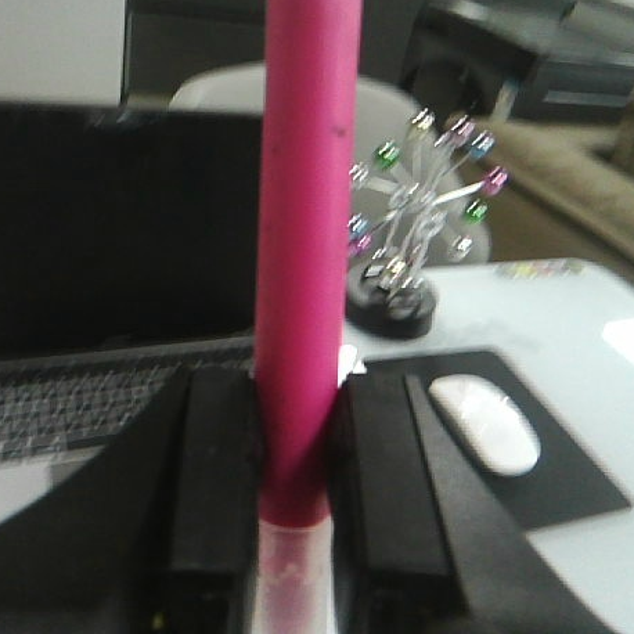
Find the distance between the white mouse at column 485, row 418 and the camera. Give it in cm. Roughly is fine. 59
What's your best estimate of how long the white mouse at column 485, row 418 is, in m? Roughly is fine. 0.11
